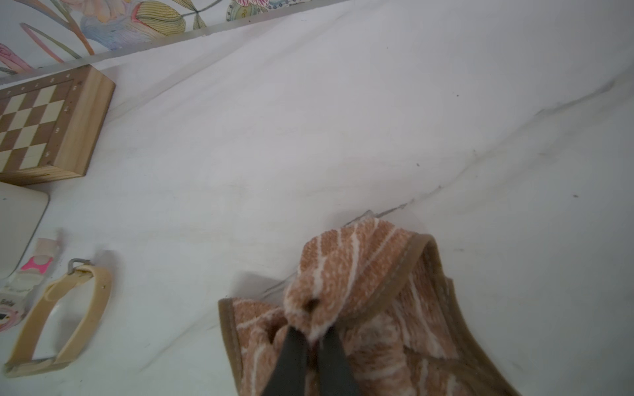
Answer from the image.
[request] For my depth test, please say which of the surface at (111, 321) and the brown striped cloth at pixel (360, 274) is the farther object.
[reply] The surface at (111, 321)
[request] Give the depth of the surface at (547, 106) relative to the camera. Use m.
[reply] Around 0.149 m
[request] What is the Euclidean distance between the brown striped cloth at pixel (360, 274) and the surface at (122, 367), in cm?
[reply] Around 18.9 cm
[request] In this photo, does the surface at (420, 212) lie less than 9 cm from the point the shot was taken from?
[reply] No
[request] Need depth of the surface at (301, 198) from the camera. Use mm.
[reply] Around 167 mm
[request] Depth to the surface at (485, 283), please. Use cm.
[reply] Around 12.6 cm
